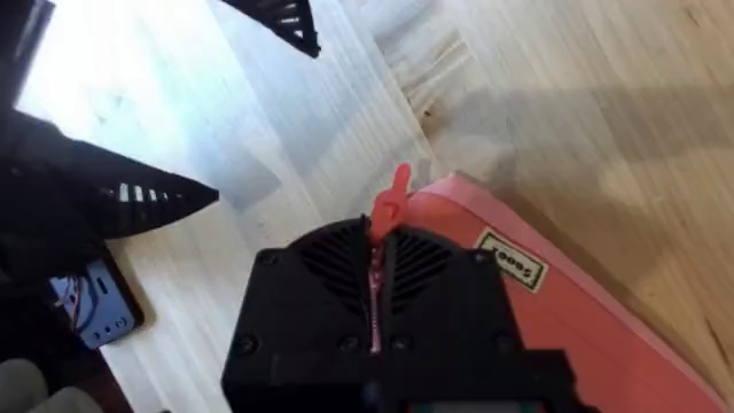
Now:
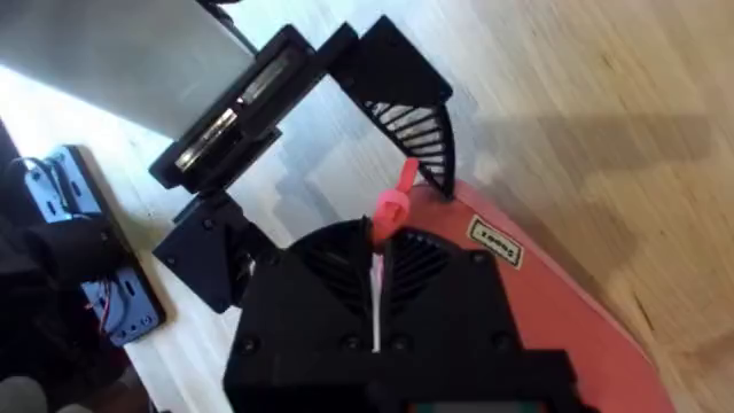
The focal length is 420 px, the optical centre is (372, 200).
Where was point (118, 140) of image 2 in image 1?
[84, 116]
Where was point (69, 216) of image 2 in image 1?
hidden
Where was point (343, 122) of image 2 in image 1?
[340, 98]
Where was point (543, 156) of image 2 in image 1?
[597, 142]
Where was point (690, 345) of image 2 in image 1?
out of view
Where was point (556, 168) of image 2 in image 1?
[614, 157]
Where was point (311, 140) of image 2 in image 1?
[306, 118]
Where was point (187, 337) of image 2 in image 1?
[168, 343]
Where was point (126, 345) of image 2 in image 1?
[102, 348]
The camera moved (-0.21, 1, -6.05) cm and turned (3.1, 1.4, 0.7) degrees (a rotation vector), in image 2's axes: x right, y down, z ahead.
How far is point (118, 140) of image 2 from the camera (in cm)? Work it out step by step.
Same point in image 1: (84, 116)
Lens distortion: small
Corrected for the turn = (84, 116) rotated by (-3.1, -1.4, -0.7) degrees = (71, 142)
Shift in x = 71 - 118 = -47 px
Pixels from centre = 71 - 372 = -301 px
Depth = (focal length × move right - pixels from centre × move ahead) / shift = (420 × (-0.21) - (-301) × (-6.05)) / (-47) = (-88.2 - 1821.05) / (-47) = -1909.25 / (-47) = 40.6 cm
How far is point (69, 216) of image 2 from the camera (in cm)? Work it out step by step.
Same point in image 1: hidden, so can't triangulate
Depth ≈ 41.7 cm
